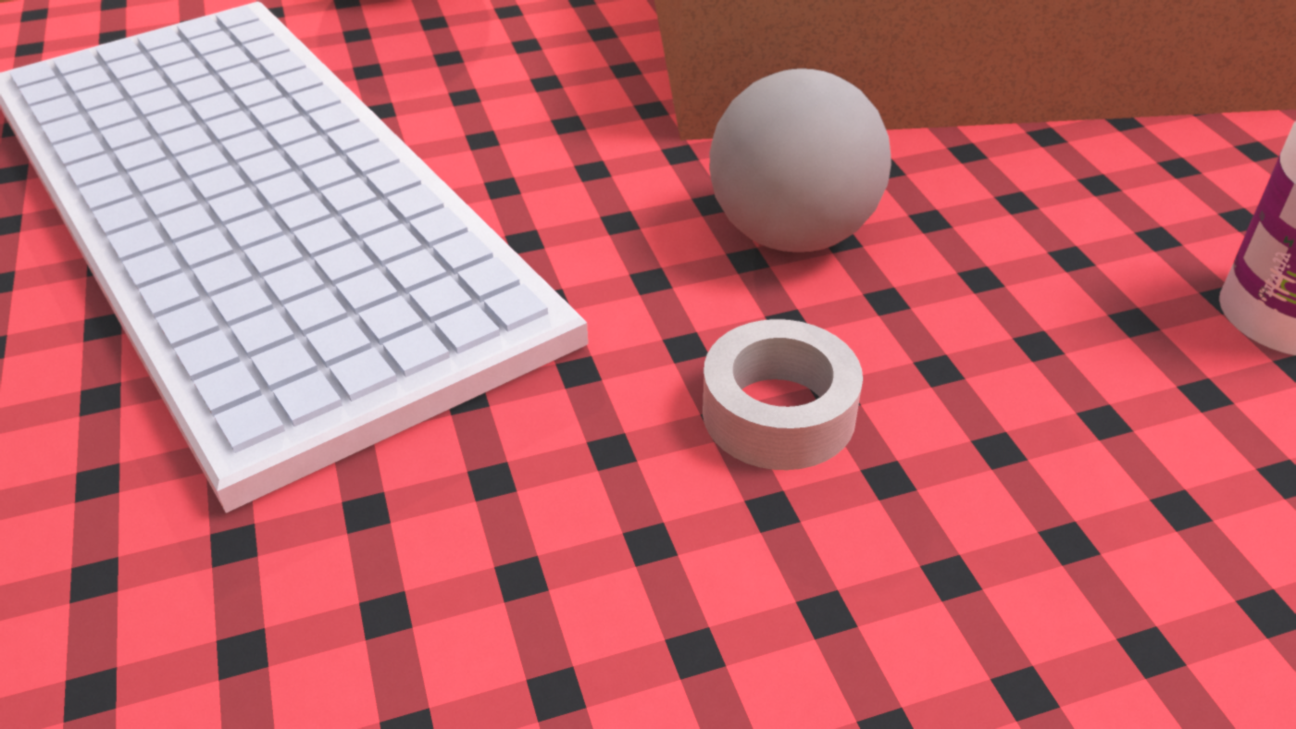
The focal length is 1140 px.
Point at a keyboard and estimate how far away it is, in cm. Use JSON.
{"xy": [274, 247], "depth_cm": 41.4}
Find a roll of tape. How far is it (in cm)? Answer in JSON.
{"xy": [778, 426], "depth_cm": 34.3}
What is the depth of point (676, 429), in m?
0.369
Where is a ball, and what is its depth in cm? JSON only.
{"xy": [800, 160], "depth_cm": 38.9}
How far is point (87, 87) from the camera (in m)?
0.501
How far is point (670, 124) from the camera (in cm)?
50.5
